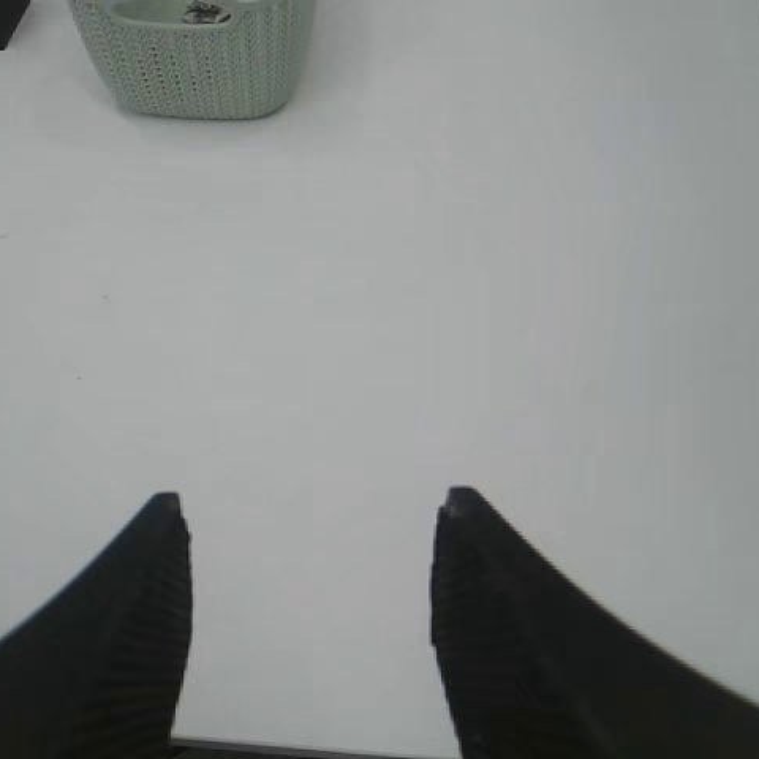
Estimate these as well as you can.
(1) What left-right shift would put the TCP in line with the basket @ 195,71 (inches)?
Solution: I'd say 2.5 inches left.
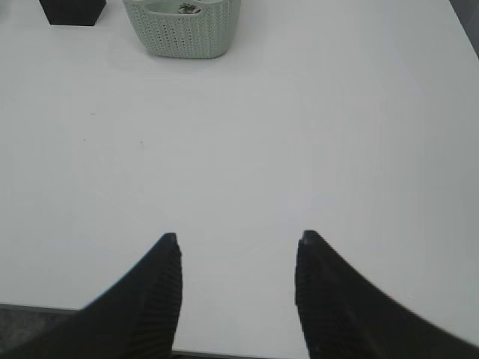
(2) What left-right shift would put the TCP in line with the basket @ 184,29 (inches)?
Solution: I'd say 2.4 inches left.
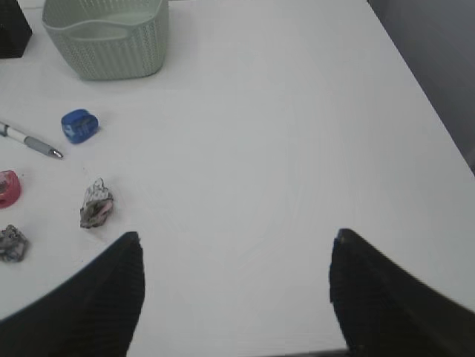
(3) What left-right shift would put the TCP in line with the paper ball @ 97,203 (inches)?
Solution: I'd say 5.2 inches left.
